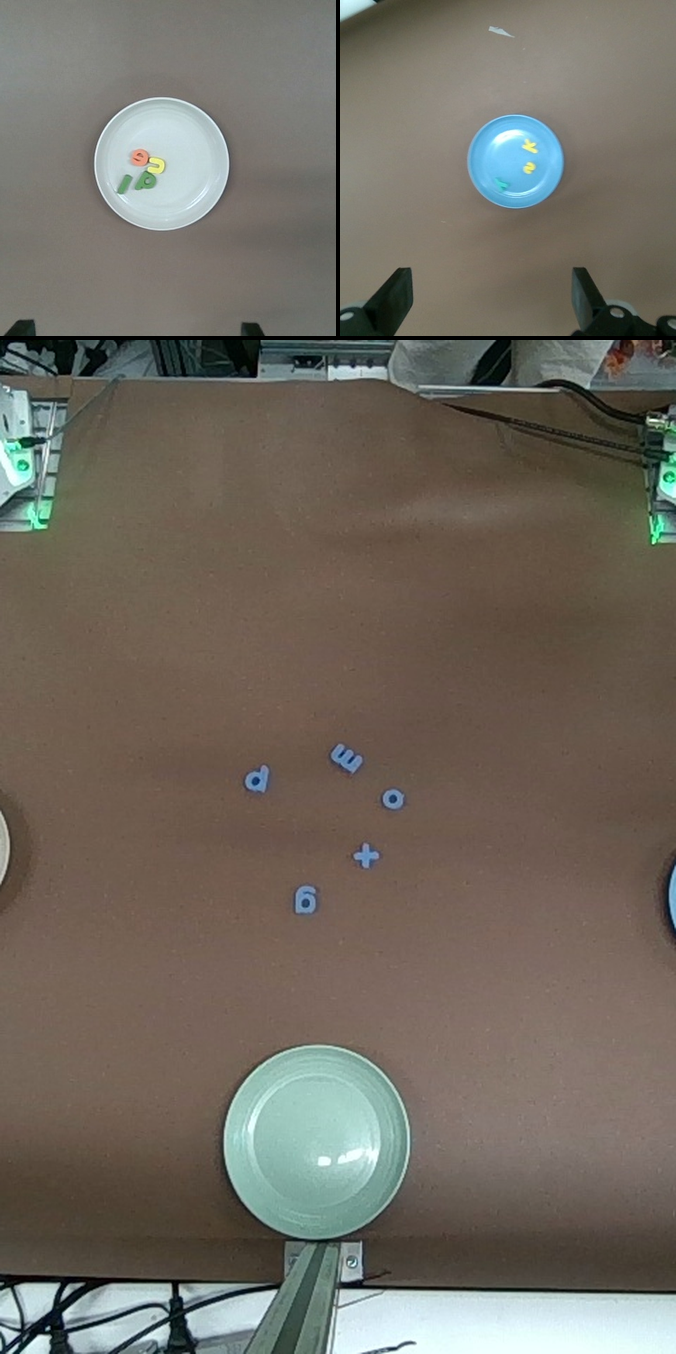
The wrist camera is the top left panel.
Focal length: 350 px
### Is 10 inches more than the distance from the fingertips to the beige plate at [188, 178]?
No.

